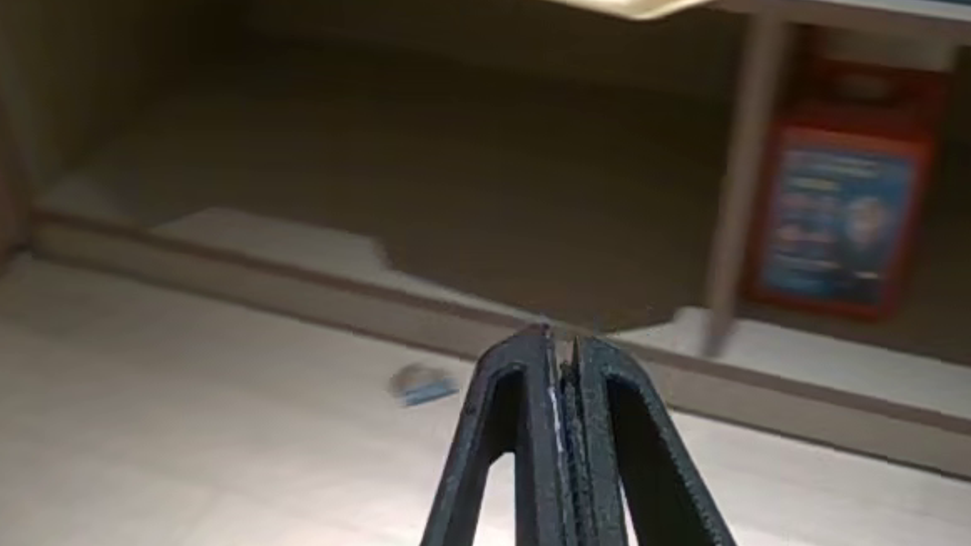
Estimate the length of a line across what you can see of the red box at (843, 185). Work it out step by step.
Real span ≈ 22.6 cm
Opposite edges: (815, 309), (872, 65)
Span in pixels = √((872 - 815)² + (309 - 65)²) = 251 px
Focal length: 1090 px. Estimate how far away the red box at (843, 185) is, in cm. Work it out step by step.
Distance = focal length · real span / span in pixels = 1090 · 22.6 / 251 = 98.1 cm
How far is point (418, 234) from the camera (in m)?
1.148
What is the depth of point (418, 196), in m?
1.194
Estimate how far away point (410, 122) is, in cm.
129.4
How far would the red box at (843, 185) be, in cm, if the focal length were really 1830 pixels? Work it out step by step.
Distance = focal length · real span / span in pixels = 1830 · 22.6 / 251 = 164.8 cm
